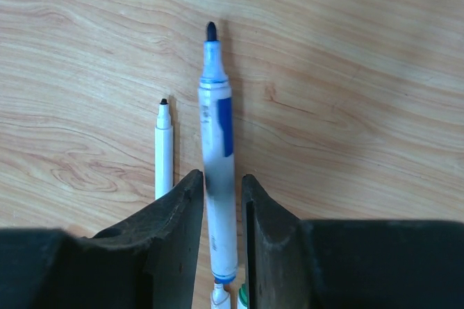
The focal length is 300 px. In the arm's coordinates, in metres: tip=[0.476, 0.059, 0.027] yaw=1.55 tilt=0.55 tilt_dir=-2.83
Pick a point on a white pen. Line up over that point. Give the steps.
White pen: pixel (163, 130)
Going straight down, the gripper lands at: (221, 176)
Gap right in the image ≈ -0.029 m
Gap up in the image ≈ 0.022 m
Image right, in the arm's axes = (cos(yaw), sin(yaw)) = (cos(1.55), sin(1.55)) = (0.021, 1.000)
Image up, in the arm's axes = (-sin(yaw), cos(yaw)) = (-1.000, 0.021)
Move = gap right * image right + gap up * image up = -0.029 * (0.021, 1.000) + 0.022 * (-1.000, 0.021) = (-0.023, -0.029) m
Goal = tip + move = (0.476, 0.059) + (-0.023, -0.029) = (0.453, 0.030) m
Length of the move = sqrt((-0.023)^2 + (-0.029)^2) = 0.037 m
Already lined up (within 0.02 m)? 0.037 >= 0.02, so no
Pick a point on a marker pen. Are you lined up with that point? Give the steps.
Marker pen: pixel (214, 89)
Going straight down, the gripper lands at: (221, 176)
Gap right in the image ≈ 0.000 m
Gap up in the image ≈ 0.045 m
Image right, in the arm's axes = (cos(yaw), sin(yaw)) = (cos(1.55), sin(1.55)) = (0.021, 1.000)
Image up, in the arm's axes = (-sin(yaw), cos(yaw)) = (-1.000, 0.021)
Move = gap right * image right + gap up * image up = 0.000 * (0.021, 1.000) + 0.045 * (-1.000, 0.021) = (-0.045, 0.001) m
Goal = tip + move = (0.476, 0.059) + (-0.045, 0.001) = (0.431, 0.060) m
Length of the move = sqrt((-0.045)^2 + 0.001^2) = 0.045 m
Lined up (within 0.02 m)? 0.045 >= 0.02, so no
